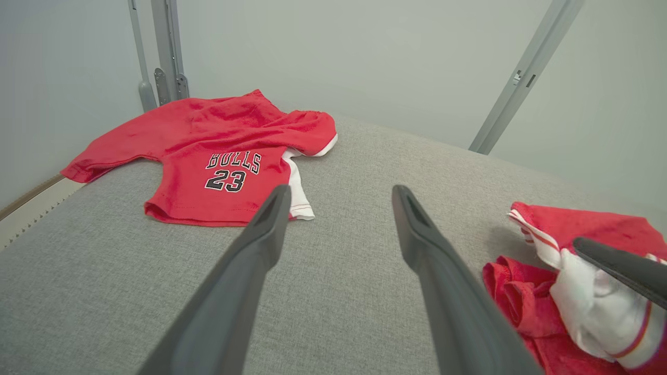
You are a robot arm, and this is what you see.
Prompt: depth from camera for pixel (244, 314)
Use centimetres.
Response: 6.5 centimetres

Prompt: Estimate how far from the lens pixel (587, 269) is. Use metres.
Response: 0.192 metres

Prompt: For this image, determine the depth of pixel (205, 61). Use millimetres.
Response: 798 millimetres

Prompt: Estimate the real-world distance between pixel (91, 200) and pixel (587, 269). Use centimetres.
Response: 45.5 centimetres

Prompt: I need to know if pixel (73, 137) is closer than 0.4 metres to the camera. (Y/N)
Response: N

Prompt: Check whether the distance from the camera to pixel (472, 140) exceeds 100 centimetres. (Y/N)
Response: N

